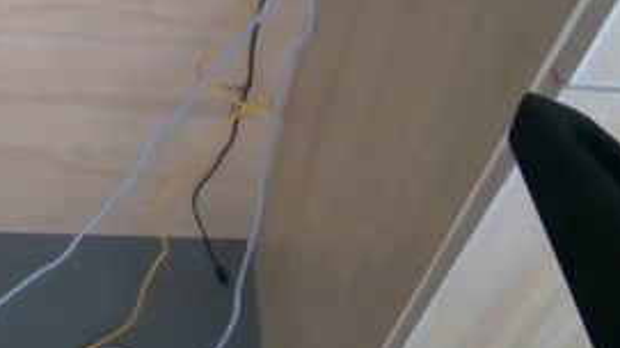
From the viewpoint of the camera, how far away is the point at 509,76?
505mm

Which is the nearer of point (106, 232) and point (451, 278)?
point (451, 278)

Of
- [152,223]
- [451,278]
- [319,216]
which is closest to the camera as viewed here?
[451,278]

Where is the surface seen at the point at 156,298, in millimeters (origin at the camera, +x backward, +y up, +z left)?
(-1206, -198, 235)

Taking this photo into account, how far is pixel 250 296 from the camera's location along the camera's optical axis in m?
1.238

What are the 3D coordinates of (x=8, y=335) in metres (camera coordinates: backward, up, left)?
(-1.119, -0.243, 0.444)

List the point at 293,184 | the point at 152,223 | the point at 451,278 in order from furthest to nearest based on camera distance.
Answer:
1. the point at 152,223
2. the point at 293,184
3. the point at 451,278

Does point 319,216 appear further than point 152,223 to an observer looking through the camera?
No

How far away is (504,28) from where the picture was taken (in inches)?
20.07

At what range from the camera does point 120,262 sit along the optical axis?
1.228 metres

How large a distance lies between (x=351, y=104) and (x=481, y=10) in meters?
0.272

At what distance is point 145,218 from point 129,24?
385mm

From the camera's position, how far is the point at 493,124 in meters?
0.525

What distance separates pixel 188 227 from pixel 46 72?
0.382 meters

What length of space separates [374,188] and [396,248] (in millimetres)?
74

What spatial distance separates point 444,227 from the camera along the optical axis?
0.591 meters

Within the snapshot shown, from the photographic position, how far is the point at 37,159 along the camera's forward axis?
111.3cm

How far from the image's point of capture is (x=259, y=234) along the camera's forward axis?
1217mm

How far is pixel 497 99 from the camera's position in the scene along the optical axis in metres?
0.518

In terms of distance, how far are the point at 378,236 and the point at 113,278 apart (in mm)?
621

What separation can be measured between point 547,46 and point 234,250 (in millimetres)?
877

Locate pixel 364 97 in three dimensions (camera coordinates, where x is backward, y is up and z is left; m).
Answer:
(-0.759, 0.071, -0.052)
